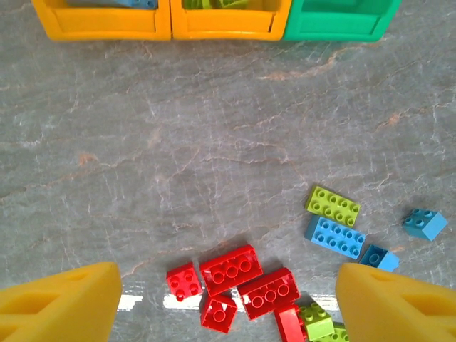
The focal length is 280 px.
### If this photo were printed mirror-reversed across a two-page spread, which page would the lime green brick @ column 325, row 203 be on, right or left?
left

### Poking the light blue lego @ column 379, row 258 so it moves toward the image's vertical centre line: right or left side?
right

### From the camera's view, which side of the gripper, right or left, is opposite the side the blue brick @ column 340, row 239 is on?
left

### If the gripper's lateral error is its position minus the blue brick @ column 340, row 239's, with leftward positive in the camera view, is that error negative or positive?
positive

